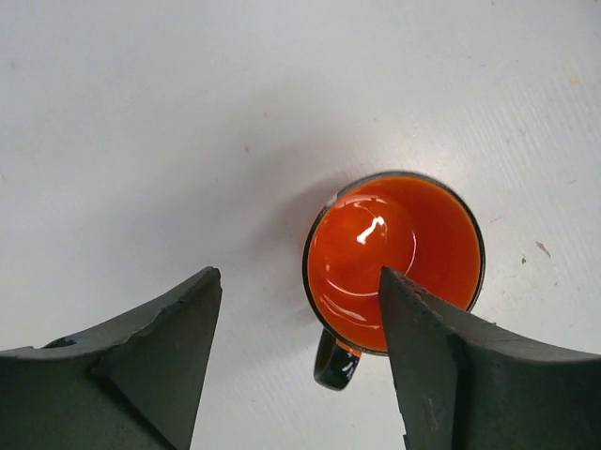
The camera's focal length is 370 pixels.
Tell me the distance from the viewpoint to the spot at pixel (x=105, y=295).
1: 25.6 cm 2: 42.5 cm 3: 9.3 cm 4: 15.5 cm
1: 25.6 cm

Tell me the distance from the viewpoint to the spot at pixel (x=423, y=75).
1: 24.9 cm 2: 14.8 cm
1: 24.9 cm

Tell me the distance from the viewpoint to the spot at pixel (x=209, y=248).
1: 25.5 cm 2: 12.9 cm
1: 25.5 cm

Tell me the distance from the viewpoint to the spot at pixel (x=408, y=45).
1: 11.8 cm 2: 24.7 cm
2: 24.7 cm

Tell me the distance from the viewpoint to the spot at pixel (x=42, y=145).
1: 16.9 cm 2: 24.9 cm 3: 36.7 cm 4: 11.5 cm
2: 24.9 cm

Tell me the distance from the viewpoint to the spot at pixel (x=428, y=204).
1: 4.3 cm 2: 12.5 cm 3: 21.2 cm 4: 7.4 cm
3: 21.2 cm

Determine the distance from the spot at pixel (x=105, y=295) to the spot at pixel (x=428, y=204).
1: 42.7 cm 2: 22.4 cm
2: 22.4 cm

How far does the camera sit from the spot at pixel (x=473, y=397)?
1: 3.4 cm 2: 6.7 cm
2: 6.7 cm

